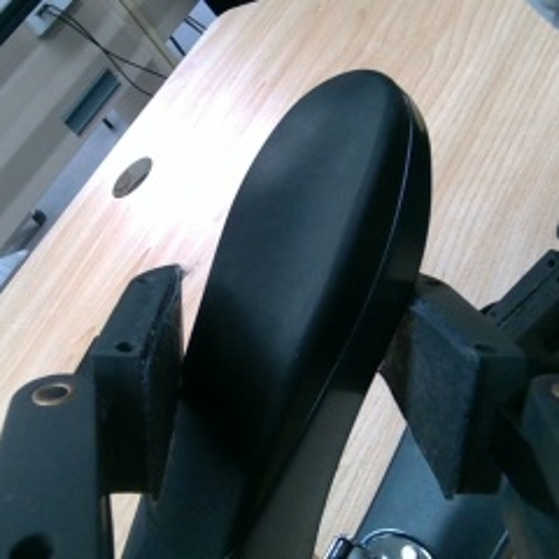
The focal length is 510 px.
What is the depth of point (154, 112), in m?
0.536
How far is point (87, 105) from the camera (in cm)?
147.7
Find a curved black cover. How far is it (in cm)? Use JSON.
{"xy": [313, 273], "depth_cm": 8.0}
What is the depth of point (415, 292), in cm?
9.2
